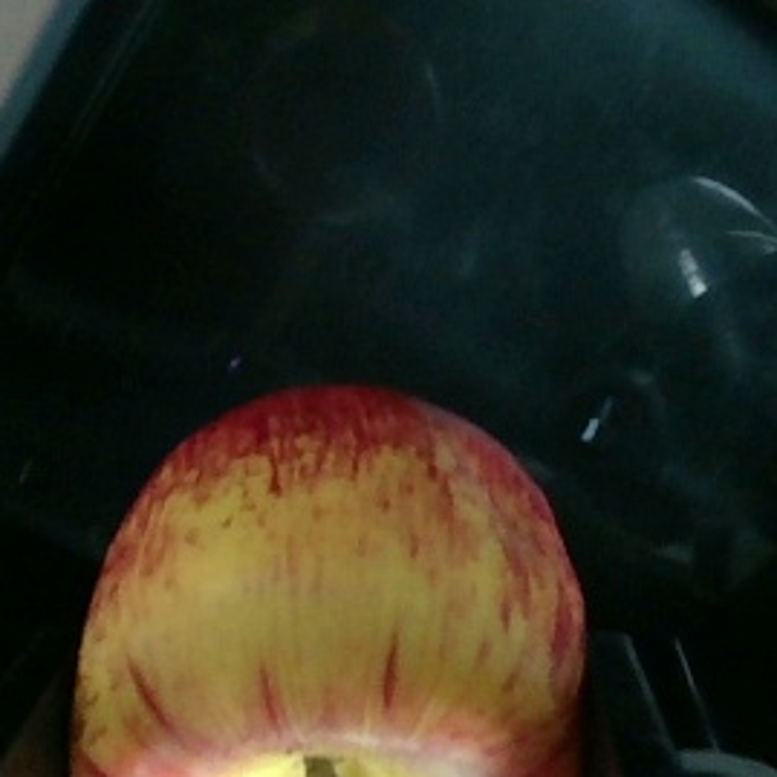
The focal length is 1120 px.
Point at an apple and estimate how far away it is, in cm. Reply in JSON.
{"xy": [330, 654], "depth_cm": 12.4}
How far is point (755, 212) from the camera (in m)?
0.292
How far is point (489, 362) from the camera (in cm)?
30.5
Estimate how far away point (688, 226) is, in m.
0.293
